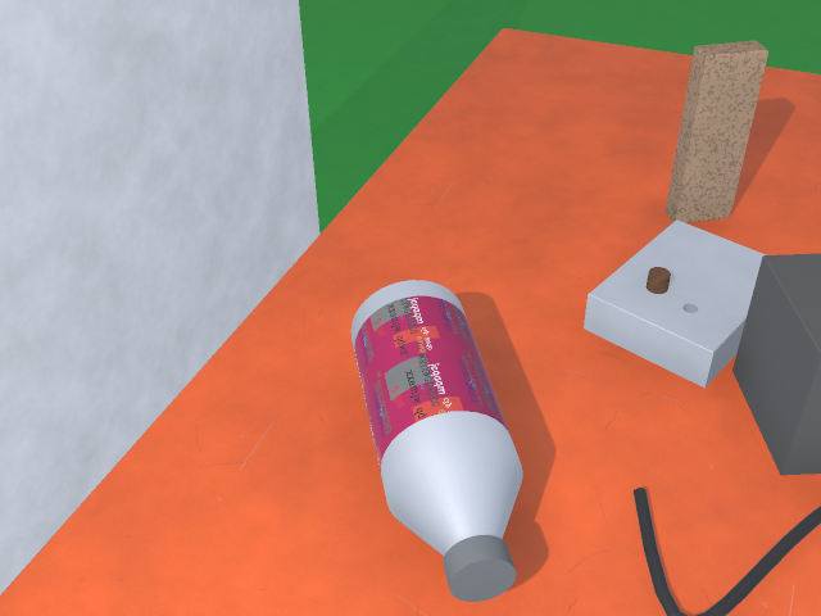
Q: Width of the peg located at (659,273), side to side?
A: 0.013 m
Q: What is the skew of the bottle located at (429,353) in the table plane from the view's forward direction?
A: 10°
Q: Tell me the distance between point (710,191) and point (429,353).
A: 0.302 m
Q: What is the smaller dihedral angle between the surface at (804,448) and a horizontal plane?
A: 90°
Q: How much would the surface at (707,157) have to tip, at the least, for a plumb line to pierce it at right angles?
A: 90°
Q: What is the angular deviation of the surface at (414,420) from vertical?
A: 62°
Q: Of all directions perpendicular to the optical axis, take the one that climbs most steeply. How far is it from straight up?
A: 39°
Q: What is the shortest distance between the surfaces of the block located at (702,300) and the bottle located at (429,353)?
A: 0.083 m
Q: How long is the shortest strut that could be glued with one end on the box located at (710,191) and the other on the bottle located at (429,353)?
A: 0.217 m
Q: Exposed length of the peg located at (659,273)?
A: 0.011 m
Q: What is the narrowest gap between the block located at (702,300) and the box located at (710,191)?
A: 0.036 m
